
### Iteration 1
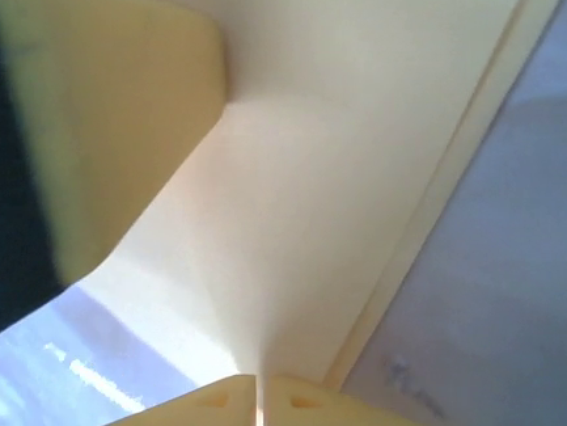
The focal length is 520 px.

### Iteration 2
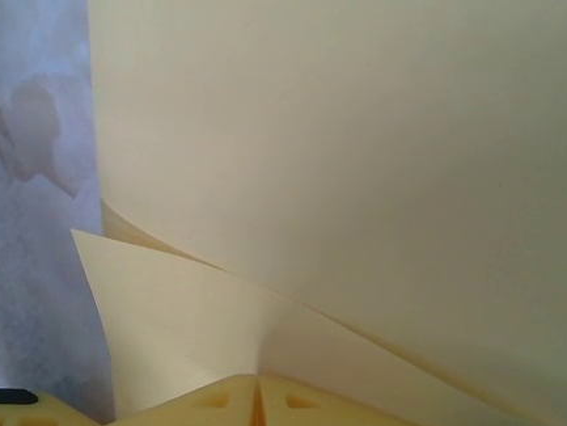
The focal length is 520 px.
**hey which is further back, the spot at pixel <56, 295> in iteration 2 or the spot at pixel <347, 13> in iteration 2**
I think the spot at pixel <56, 295> in iteration 2.

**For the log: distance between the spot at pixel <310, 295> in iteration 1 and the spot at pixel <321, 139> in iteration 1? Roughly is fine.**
Somewhere around 1 in.

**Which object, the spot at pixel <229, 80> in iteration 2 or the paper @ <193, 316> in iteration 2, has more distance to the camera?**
That would be the paper @ <193, 316> in iteration 2.

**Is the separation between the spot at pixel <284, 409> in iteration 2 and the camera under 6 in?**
Yes

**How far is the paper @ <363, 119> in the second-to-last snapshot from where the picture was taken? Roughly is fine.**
Maybe 3 in.

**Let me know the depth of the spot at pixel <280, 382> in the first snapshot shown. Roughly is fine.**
3 in or so.

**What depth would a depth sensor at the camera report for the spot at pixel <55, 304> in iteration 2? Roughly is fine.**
Maybe 5 in.

